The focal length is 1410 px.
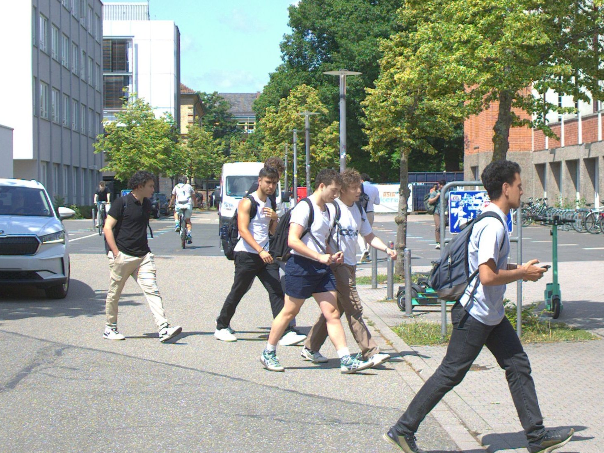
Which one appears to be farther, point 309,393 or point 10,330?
point 10,330

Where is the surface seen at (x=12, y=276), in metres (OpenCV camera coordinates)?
(-3.82, 0.65, 18.48)

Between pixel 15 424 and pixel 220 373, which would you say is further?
pixel 220 373

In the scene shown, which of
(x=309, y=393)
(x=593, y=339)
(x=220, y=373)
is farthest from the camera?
(x=593, y=339)

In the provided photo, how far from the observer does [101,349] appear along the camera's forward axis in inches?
547

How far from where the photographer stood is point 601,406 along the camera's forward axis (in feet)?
34.3

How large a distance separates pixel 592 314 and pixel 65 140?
209 feet

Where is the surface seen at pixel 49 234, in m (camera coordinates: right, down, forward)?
(-3.33, 0.11, 18.56)

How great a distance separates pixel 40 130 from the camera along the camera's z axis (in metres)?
71.9

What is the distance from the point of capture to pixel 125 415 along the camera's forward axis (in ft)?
32.0

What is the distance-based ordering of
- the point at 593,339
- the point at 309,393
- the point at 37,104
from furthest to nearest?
the point at 37,104 → the point at 593,339 → the point at 309,393

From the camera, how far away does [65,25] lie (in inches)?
3090

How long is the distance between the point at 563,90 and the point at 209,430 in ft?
21.5

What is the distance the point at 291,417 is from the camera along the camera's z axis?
989 cm

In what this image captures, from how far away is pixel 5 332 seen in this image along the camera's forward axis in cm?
1534

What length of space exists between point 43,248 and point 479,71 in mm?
6754

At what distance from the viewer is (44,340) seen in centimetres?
1453

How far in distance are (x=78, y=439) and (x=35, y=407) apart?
1387 mm

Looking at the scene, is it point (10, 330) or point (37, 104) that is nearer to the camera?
point (10, 330)

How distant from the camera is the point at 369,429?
373 inches

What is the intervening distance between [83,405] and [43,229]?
8664mm

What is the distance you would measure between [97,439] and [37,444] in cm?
39

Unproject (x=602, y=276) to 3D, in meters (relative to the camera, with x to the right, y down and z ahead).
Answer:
(5.25, 0.86, 24.60)
